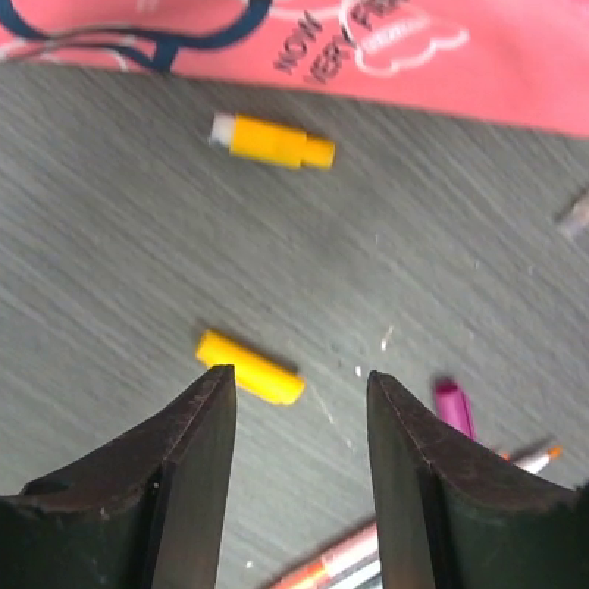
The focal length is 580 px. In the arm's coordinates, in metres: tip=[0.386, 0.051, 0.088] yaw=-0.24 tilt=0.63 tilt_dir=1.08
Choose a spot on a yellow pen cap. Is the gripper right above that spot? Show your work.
Yellow pen cap: at (263, 378)
Spot straight below the gripper: (267, 308)
Gap right in the picture ≈ -0.003 m
Gap up in the picture ≈ -0.024 m
Picture right, in the arm's axes = (cos(yaw), sin(yaw)) = (cos(-0.24), sin(-0.24)) = (0.971, -0.238)
Picture up, in the arm's axes = (-sin(yaw), cos(yaw)) = (0.238, 0.971)
Move = gap right · picture right + gap up · picture up = -0.003 · (0.971, -0.238) + (-0.024) · (0.238, 0.971) = (-0.009, -0.023) m
Goal = tip + move = (0.386, 0.051) + (-0.009, -0.023) = (0.377, 0.028) m
Distance to move = √((-0.009)² + (-0.023)²) = 0.025 m
Lined up (within 0.02 m)? 0.025 ≥ 0.02, so no
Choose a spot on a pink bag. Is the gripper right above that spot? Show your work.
Pink bag: at (579, 47)
Spot straight below the gripper: (267, 308)
Gap right in the picture ≈ 0.072 m
Gap up in the picture ≈ 0.084 m
Picture right, in the arm's axes = (cos(yaw), sin(yaw)) = (cos(-0.24), sin(-0.24)) = (0.971, -0.238)
Picture up, in the arm's axes = (-sin(yaw), cos(yaw)) = (0.238, 0.971)
Move = gap right · picture right + gap up · picture up = 0.072 · (0.971, -0.238) + 0.084 · (0.238, 0.971) = (0.090, 0.064) m
Goal = tip + move = (0.386, 0.051) + (0.090, 0.064) = (0.476, 0.115) m
Distance to move = √(0.090² + 0.064²) = 0.110 m
Lined up (within 0.02 m)? 0.110 ≥ 0.02, so no
